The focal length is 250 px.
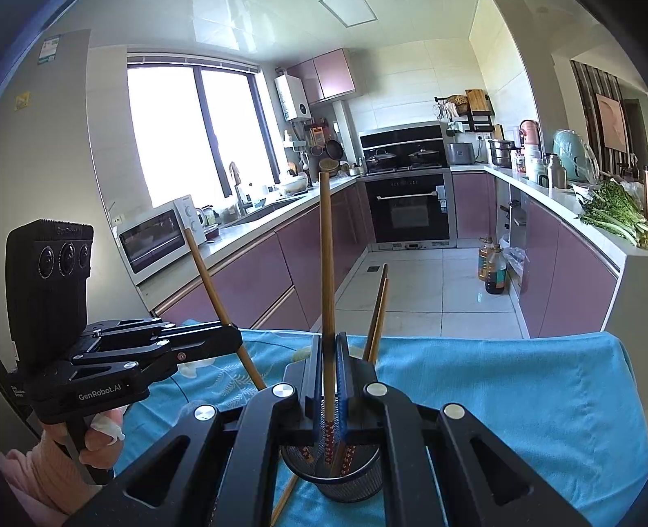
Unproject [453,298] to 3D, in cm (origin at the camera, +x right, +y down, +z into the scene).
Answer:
(88.1, 22.4, 154.2)

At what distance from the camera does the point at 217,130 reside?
1.659 metres

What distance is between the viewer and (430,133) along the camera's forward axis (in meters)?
2.125

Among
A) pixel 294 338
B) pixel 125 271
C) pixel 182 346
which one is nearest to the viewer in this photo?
pixel 182 346

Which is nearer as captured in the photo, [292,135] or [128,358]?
[128,358]

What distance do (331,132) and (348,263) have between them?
160.9 centimetres

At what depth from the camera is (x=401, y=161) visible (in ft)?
7.288

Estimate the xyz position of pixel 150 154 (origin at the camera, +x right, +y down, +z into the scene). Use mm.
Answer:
(-1037, -675, 1139)

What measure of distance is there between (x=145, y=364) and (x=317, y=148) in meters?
2.808

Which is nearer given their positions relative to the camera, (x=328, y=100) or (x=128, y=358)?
(x=128, y=358)

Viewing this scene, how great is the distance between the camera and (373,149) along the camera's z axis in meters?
2.403

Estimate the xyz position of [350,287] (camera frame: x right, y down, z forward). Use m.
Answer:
(0.211, 0.196, 2.017)

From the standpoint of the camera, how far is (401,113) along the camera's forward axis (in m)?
2.252

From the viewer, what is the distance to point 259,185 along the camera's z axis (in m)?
1.823

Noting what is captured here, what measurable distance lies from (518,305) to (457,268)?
28.25 inches

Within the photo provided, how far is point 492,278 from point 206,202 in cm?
203.5

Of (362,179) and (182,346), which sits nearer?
(182,346)

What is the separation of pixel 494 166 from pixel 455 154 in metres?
0.427

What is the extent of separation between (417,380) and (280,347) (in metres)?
0.227

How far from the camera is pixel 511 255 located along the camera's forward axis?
125.5 cm

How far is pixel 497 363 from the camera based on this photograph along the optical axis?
249mm

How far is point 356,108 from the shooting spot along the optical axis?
242.1cm

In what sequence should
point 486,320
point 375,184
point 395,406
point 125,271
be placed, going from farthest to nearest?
point 375,184 > point 486,320 > point 125,271 > point 395,406
